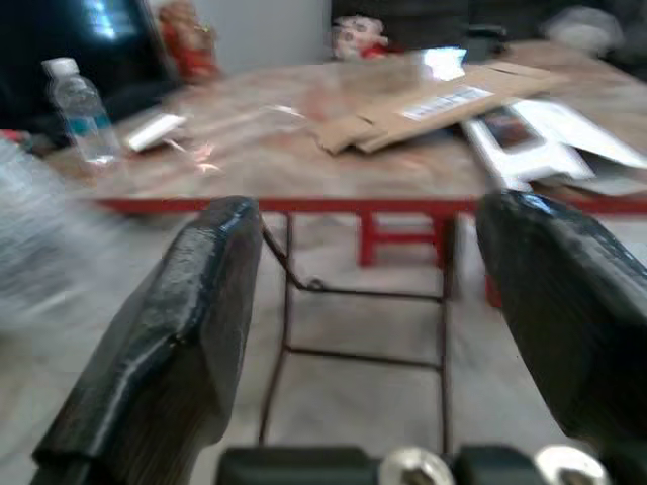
distance from the surface at (227, 228) to the surface at (445, 146)	43 centimeters
distance from the surface at (574, 413) to the surface at (187, 295)	7 centimeters
distance from the surface at (589, 120) to the surface at (352, 172)	29 centimeters
the surface at (227, 228) distance from viewpoint	7 centimeters
the surface at (352, 172) compared to the surface at (574, 413), nearer	The surface at (574, 413)
